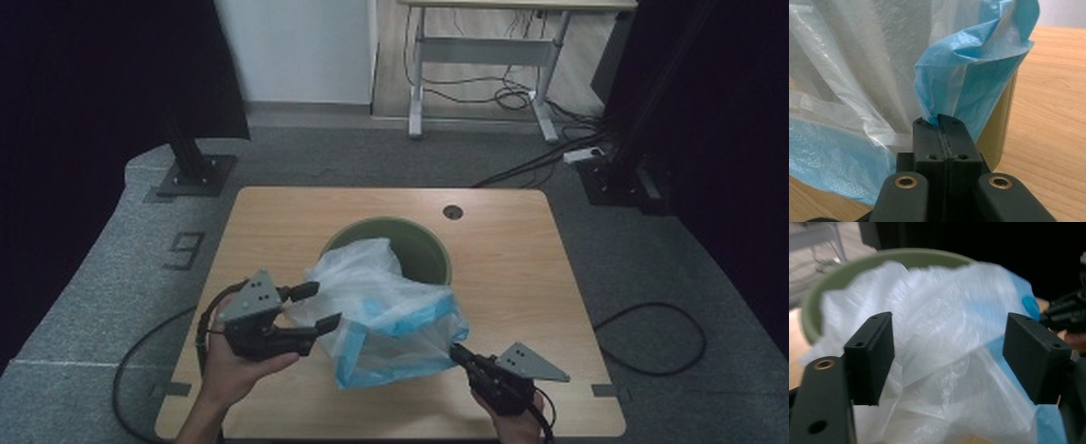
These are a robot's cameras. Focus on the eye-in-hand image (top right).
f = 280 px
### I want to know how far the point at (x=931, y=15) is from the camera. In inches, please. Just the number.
4

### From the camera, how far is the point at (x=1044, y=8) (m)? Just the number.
1.75

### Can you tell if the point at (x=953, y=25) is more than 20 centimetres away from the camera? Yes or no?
No

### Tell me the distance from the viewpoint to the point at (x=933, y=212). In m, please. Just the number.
0.08

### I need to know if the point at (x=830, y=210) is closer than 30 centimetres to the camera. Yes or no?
Yes

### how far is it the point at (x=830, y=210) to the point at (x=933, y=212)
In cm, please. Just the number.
19

